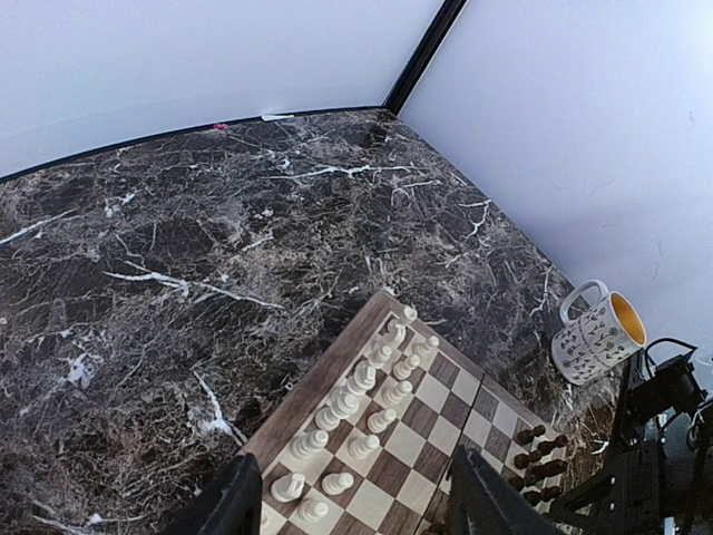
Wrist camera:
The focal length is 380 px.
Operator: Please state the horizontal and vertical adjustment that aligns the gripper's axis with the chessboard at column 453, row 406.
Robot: Right 3.8 inches; down 6.5 inches
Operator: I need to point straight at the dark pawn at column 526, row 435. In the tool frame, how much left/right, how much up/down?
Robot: Right 7.0 inches; down 7.9 inches
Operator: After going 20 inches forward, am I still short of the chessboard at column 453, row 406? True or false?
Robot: False
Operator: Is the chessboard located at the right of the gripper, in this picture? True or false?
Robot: True
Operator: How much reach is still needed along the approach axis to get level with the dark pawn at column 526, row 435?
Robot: 6.9 inches
